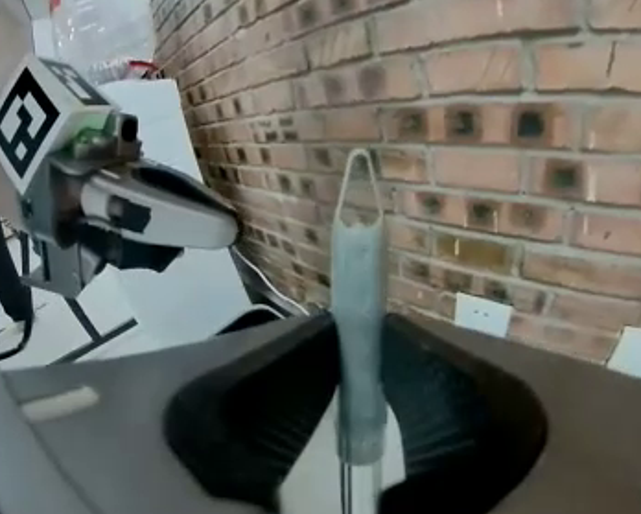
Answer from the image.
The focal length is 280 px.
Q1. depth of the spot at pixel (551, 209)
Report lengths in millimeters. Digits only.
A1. 250

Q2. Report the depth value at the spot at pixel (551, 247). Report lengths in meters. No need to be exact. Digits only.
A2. 0.27

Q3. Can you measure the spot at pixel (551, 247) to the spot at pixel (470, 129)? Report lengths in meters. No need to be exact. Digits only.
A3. 0.18

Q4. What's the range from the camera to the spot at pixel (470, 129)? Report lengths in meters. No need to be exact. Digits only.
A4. 0.27

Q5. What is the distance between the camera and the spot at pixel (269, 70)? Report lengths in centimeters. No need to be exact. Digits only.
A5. 44

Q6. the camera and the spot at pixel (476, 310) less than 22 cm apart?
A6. no

